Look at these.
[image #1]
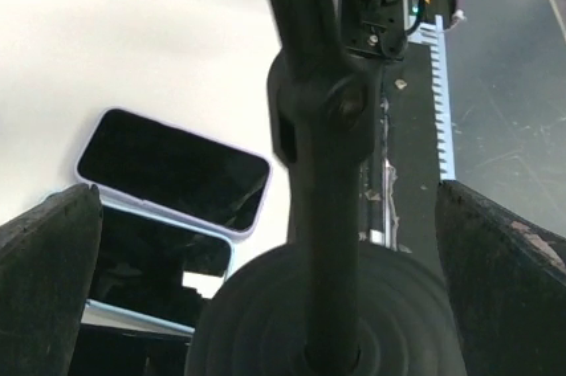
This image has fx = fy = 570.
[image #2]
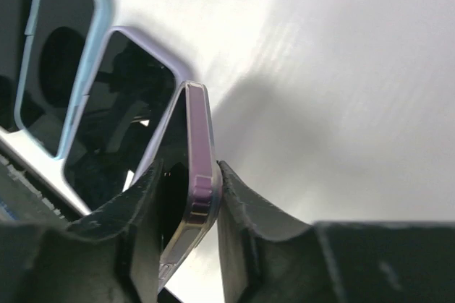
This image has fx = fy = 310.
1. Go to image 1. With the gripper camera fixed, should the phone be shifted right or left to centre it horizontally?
Right.
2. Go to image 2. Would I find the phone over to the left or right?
Left.
